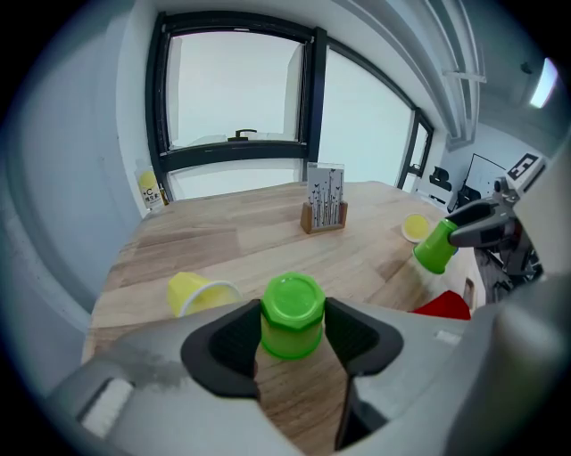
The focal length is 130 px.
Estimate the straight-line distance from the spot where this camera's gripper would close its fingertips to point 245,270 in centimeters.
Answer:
12.0

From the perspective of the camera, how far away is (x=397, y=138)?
1.159m

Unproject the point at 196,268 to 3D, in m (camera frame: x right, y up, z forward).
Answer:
(-0.155, -0.062, 0.196)

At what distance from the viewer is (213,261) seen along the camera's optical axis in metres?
0.213

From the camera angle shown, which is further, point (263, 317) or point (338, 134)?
point (338, 134)

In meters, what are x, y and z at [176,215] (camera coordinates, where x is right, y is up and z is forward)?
(-0.348, 0.052, 0.343)

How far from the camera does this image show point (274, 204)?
41.0 cm

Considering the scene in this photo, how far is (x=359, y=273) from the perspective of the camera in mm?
202

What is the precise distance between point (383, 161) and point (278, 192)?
4.862ft

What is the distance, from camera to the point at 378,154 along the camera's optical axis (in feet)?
3.799

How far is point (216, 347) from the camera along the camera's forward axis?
5.3cm

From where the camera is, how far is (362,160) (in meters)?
1.107

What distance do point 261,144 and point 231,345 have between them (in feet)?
2.846

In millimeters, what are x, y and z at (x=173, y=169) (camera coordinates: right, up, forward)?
(-612, 330, 547)

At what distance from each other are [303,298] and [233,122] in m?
0.912

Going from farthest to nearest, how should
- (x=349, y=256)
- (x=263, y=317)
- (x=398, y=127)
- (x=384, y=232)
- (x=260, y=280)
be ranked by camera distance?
1. (x=398, y=127)
2. (x=384, y=232)
3. (x=349, y=256)
4. (x=260, y=280)
5. (x=263, y=317)

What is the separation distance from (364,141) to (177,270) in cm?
148.9

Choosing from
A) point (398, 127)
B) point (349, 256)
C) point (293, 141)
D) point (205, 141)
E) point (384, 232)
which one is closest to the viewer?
point (349, 256)

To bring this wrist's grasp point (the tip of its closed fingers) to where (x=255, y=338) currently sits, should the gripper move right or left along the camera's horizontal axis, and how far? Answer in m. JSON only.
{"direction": "left", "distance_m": 0.036}

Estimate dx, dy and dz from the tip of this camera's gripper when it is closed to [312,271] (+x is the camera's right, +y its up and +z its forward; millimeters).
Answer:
(29, -9, 97)

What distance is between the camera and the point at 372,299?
0.163 metres

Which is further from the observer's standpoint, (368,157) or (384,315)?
(368,157)

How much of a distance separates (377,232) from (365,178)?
48.61 inches

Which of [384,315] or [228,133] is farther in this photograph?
[228,133]

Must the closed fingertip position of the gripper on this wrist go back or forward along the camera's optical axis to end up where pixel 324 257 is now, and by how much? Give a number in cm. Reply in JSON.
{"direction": "forward", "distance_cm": 12.2}

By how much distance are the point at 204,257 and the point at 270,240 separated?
128 millimetres

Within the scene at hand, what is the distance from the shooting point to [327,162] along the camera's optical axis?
0.961 meters
